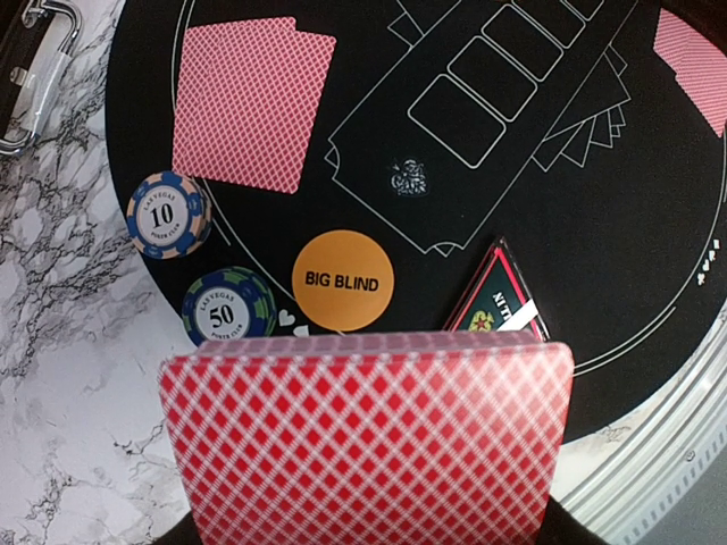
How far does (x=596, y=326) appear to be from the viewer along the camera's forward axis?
20.0cm

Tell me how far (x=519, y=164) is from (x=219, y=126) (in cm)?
15.8

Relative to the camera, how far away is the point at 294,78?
0.175 meters

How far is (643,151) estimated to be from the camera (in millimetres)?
193

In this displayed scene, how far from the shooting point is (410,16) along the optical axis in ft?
0.577

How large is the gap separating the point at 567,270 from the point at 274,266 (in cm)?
15.8

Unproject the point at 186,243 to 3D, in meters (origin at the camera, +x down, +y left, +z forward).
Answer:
(-0.017, 0.083, 0.159)

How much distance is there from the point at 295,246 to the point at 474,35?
6.02 inches

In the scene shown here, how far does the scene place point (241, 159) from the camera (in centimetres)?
17.7

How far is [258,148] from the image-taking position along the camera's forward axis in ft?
0.581

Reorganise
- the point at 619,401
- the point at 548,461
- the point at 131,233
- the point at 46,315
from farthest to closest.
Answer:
the point at 619,401 > the point at 46,315 > the point at 131,233 > the point at 548,461

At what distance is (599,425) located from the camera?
8.19 inches

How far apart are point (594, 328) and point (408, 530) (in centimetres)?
19.4

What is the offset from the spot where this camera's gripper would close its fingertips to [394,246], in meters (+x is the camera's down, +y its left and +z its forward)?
(-0.069, -0.011, 0.094)

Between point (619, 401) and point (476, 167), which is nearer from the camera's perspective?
point (476, 167)

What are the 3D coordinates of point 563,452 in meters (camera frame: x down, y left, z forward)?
(0.111, -0.125, 0.210)

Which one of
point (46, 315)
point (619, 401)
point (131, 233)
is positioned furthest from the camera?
point (619, 401)

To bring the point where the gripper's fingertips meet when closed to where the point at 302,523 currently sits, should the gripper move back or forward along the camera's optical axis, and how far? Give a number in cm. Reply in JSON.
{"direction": "back", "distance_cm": 3.9}

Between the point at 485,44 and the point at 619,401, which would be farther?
the point at 619,401

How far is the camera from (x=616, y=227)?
0.196 m

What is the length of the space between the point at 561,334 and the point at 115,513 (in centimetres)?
31.6

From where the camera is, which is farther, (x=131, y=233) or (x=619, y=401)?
(x=619, y=401)

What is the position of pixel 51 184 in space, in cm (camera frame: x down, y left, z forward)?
(-5.8, 19.1, 17.0)

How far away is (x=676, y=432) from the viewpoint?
222 millimetres

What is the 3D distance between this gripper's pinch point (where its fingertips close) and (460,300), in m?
0.115

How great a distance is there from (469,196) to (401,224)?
1.50 inches

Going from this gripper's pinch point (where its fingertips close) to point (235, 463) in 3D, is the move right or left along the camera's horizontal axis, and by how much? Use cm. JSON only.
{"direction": "left", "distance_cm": 2.1}
